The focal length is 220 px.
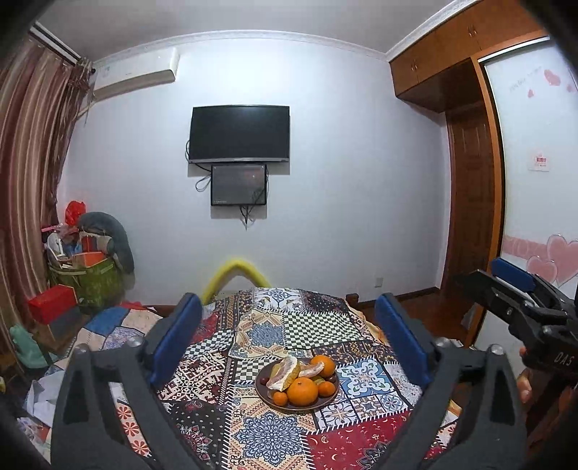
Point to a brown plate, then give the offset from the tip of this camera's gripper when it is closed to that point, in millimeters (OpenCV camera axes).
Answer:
(266, 398), offset (-51, 318, 248)

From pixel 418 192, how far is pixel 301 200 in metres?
1.189

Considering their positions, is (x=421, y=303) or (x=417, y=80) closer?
(x=417, y=80)

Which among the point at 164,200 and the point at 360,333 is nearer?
the point at 360,333

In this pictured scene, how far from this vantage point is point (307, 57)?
1486 millimetres

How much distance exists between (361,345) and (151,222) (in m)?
1.602

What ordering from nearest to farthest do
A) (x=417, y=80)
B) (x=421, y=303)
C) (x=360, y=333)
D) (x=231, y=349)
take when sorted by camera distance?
(x=231, y=349), (x=360, y=333), (x=417, y=80), (x=421, y=303)

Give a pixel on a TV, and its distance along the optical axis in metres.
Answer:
[238, 133], 1.439 metres

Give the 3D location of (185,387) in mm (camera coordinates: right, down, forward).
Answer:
(-235, 349, 372)

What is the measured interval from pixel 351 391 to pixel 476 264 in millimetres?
1980

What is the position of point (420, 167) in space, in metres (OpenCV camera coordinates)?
(1.282, -0.640, 1.841)

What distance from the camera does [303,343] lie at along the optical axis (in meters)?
0.641

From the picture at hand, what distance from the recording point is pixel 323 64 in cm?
151.9

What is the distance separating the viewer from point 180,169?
146.1 cm

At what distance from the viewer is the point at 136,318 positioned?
0.858 metres

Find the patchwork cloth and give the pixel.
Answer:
(289, 441)

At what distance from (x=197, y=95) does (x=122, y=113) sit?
2.317ft

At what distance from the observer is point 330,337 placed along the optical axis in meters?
0.669

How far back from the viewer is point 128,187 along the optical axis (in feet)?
4.535

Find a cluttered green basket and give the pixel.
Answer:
(90, 278)

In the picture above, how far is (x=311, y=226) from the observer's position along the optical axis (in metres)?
1.717
